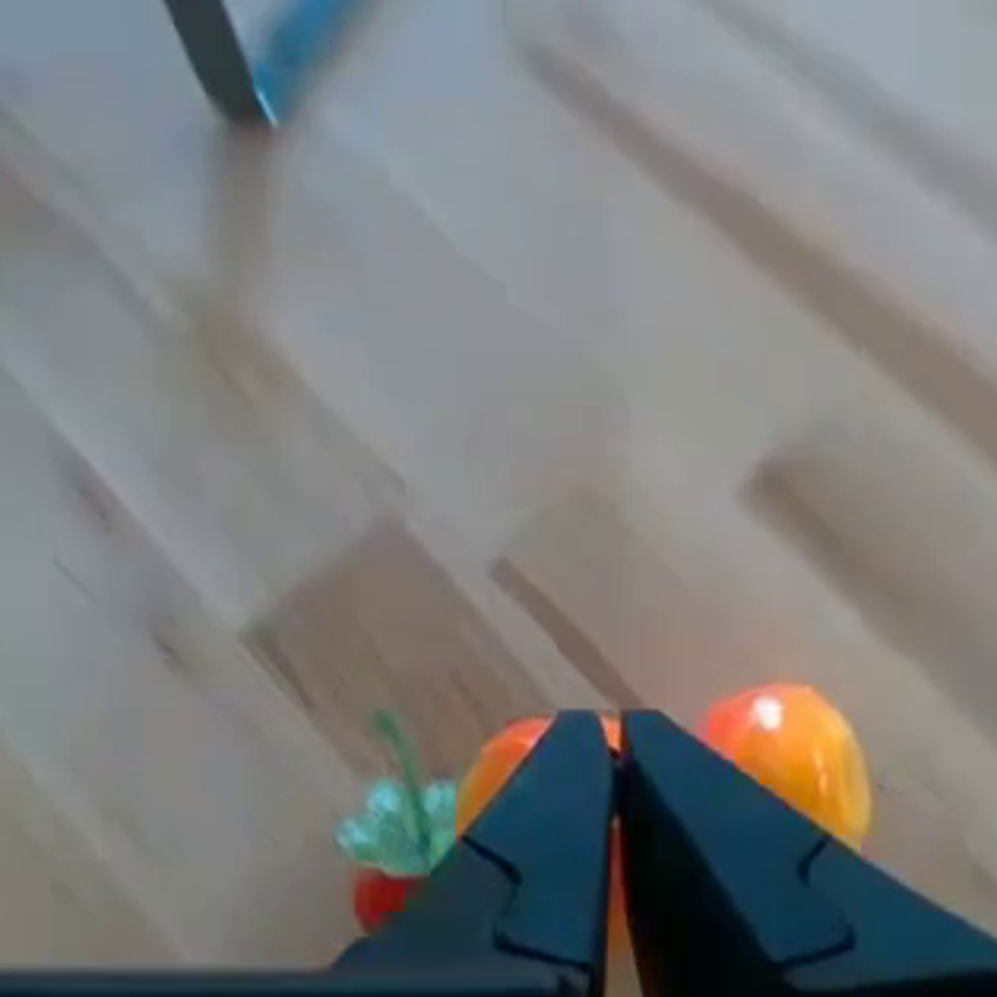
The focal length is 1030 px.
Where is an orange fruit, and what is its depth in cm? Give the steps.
Pixel: (777, 729)
Opposite edges: (731, 697), (868, 794)
Size in the image = √((868 − 731)² + (794 − 697)²) = 168 px
Real size ≈ 2.6 cm
Depth = focal length × real size / size in the image = 1030 × 2.6 / 168 = 15.9 cm
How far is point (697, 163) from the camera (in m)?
0.227
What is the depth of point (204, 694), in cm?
18.9
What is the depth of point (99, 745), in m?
0.186
